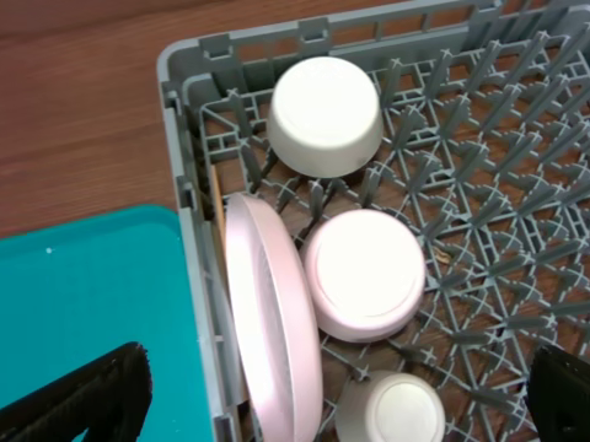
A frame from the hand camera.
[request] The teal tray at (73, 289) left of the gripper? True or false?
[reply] True
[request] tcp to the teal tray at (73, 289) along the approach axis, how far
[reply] 25.7 centimeters
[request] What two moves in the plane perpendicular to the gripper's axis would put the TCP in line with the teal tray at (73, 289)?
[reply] Left: 26.7 centimeters / down: 15.6 centimeters
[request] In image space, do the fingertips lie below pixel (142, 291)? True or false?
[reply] True
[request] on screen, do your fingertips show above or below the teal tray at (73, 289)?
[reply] Below
